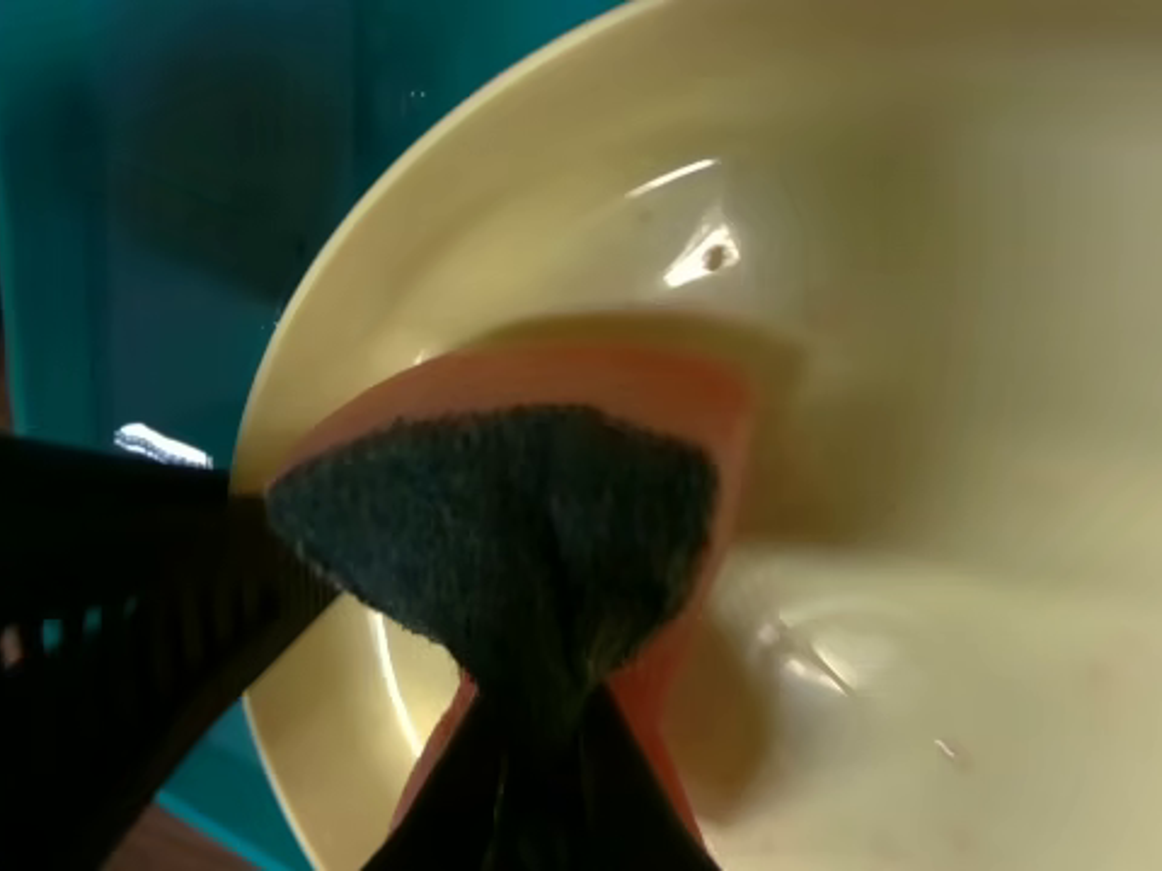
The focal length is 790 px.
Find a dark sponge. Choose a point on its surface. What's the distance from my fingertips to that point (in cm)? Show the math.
Where the fingertips would meet: pixel (538, 720), depth ≈ 9.5 cm
Dark sponge: pixel (507, 523), depth ≈ 8.2 cm
Ahead = object depth - fingertip depth = 8.2 - 9.5 = -1.3 cm
Right of the fingertips ≈ -0.3 cm
Down from the fingertips ≈ -2.5 cm
Total distance = √(ahead² + right² + down²) = √((-1.3)² + (-0.3)² + (-2.5)²) = 2.8 cm
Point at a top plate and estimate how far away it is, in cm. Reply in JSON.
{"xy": [964, 204], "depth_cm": 10.0}
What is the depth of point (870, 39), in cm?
8.9
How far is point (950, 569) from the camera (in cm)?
11.9
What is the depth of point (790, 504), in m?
0.121
